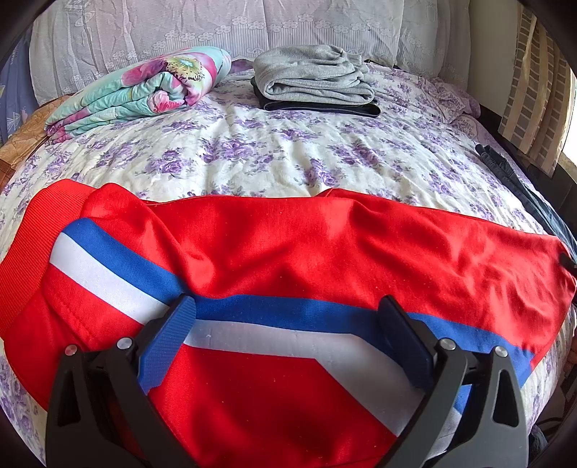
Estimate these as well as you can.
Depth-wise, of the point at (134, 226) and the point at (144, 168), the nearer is the point at (134, 226).
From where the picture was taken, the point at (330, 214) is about 0.138 m away.
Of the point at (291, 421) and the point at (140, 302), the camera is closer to the point at (291, 421).
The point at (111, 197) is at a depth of 0.094 m.
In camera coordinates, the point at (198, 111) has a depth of 0.289 m.
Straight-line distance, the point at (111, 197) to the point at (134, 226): 0.027 m.
